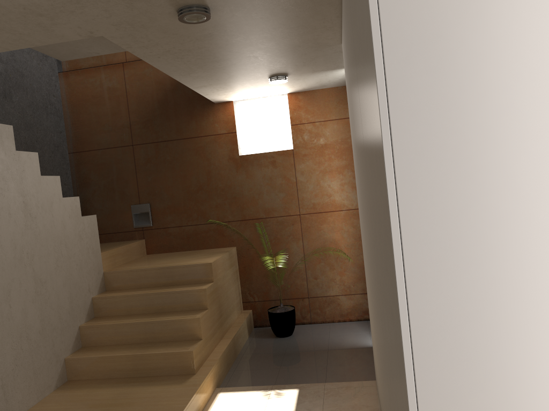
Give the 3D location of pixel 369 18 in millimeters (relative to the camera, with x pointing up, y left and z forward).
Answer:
(439, -223, 1118)

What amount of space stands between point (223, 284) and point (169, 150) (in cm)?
170

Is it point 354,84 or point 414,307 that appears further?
point 354,84

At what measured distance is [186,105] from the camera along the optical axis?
17.3 feet

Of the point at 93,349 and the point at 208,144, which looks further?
the point at 208,144

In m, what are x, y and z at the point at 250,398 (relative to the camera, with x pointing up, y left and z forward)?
(-1.41, 0.18, 3.46)

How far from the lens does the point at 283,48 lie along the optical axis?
340 cm

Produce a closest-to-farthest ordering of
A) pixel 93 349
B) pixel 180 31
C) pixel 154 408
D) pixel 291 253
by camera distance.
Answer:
pixel 180 31 → pixel 154 408 → pixel 93 349 → pixel 291 253

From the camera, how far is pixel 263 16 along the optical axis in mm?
2726

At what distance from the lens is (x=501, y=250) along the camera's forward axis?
1.08 metres

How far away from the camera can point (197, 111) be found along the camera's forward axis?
17.2 ft

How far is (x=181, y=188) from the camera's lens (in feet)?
17.5

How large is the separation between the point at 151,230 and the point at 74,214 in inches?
54.6

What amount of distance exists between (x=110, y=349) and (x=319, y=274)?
229 centimetres

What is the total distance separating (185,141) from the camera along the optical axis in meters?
5.29

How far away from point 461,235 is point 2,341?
3.08 metres

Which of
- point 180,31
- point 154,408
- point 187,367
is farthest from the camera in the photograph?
point 187,367

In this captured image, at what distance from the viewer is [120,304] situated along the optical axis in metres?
4.17

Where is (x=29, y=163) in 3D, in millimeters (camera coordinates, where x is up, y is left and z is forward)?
(314, 1827, 3549)

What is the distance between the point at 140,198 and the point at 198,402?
2752 mm

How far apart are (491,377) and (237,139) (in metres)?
4.37

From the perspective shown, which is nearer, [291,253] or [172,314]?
[172,314]

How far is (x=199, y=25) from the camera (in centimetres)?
276
